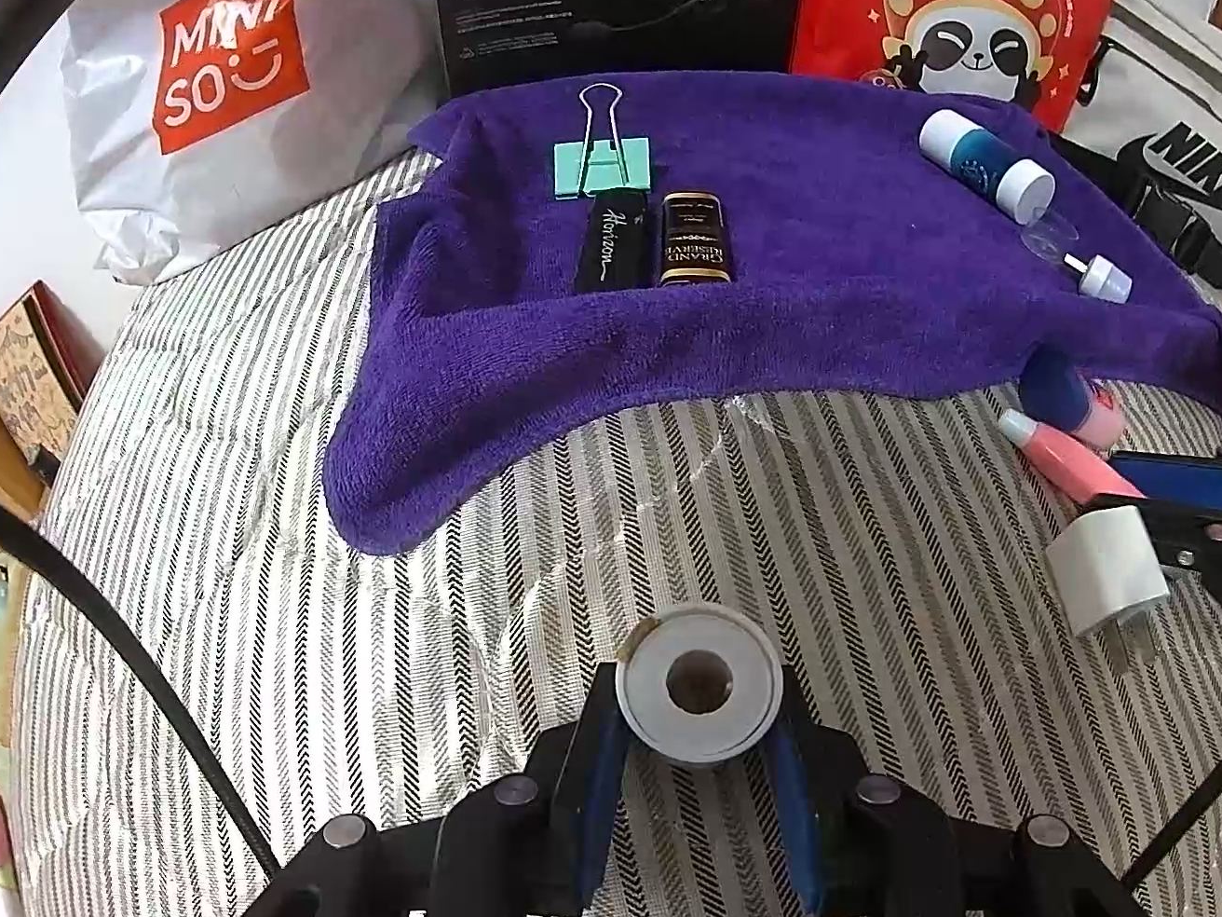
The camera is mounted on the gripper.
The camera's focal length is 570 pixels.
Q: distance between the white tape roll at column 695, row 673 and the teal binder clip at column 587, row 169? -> 0.211 metres
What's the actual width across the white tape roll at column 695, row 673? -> 0.030 metres
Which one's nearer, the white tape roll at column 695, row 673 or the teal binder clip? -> the white tape roll
